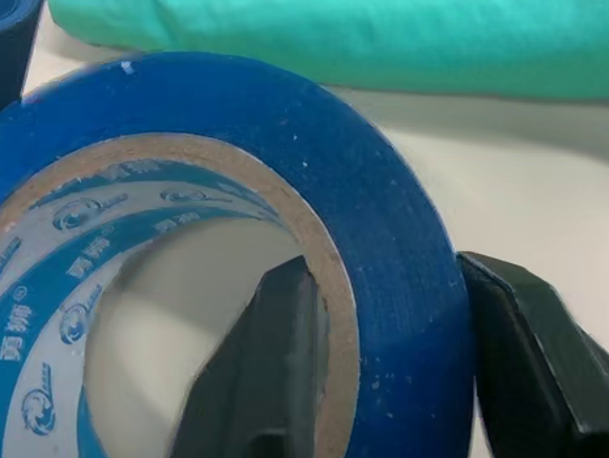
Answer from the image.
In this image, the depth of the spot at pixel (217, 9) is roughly 17 cm.
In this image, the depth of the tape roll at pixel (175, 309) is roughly 14 cm.
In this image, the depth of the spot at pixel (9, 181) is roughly 11 cm.
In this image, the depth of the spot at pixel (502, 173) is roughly 15 cm.
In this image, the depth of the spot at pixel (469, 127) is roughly 15 cm.
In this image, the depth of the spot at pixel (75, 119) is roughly 11 cm.
